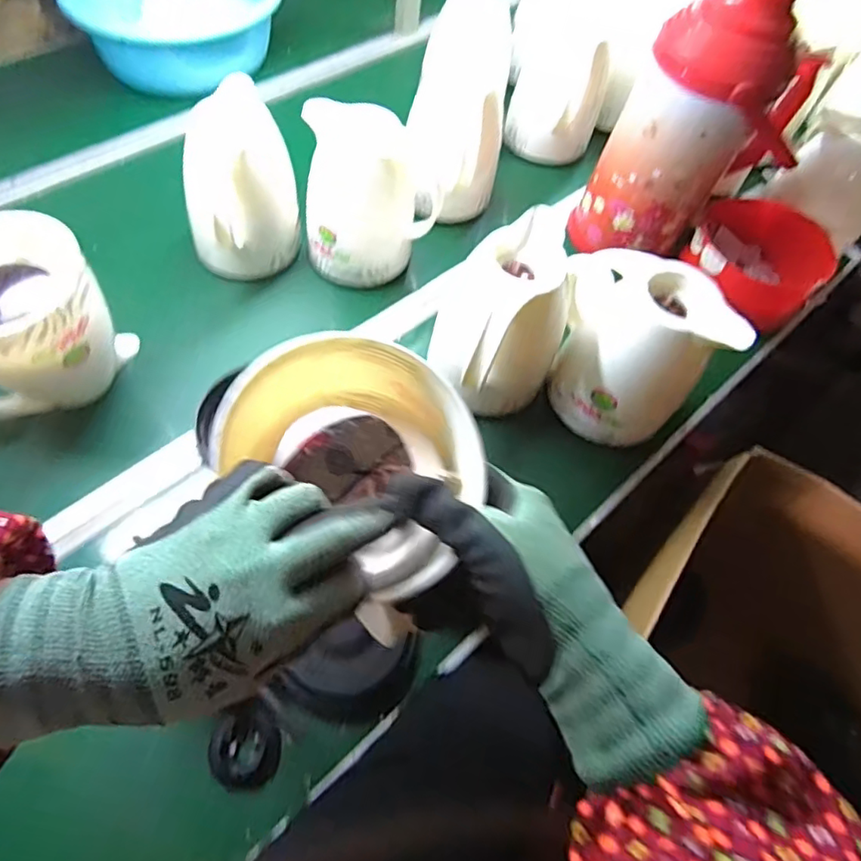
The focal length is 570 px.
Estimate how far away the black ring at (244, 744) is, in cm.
48.7
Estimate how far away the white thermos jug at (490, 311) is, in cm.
63.1
